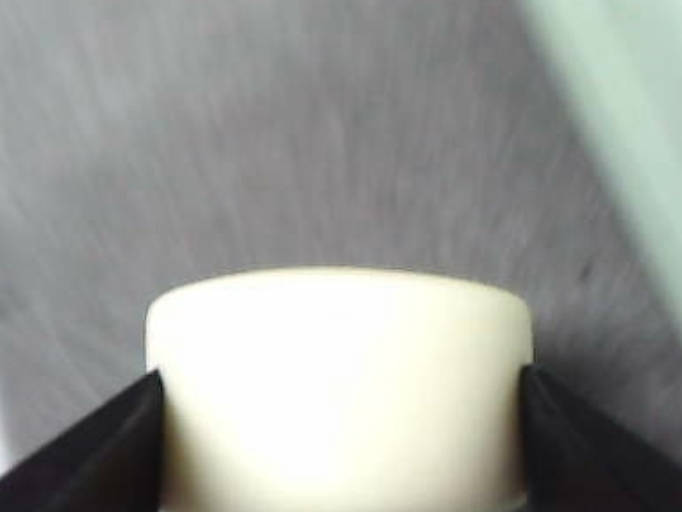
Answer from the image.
the smooth bun at (343, 393) z distance from camera: 10.9 cm
range to the point at (523, 193): 19.7 cm
proximity winner the point at (134, 414) vs the point at (531, 111): the point at (134, 414)
the point at (457, 459) vs the point at (425, 15) closest: the point at (457, 459)
viewer distance to the point at (331, 443): 10.8 cm
